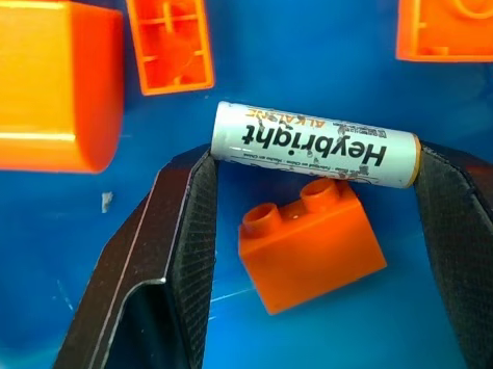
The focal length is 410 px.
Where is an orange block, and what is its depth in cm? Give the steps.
Location: (305, 248)
Edge pixels: (247, 269), (365, 217)
Apparent size = sqrt((365 - 247)^2 + (269 - 217)^2) = 129 px
Physical size: about 3.1 cm
Distance = focal length * physical size / apparent size = 410 * 3.1 / 129 = 9.9 cm
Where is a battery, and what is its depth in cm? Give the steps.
Location: (295, 142)
Edge pixels: (213, 129), (418, 163)
Apparent size = sqrt((418 - 213)^2 + (163 - 129)^2) = 208 px
Physical size: about 4.6 cm
Distance = focal length * physical size / apparent size = 410 * 4.6 / 208 = 9.1 cm
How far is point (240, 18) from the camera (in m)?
0.100
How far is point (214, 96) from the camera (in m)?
0.105
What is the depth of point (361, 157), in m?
0.093
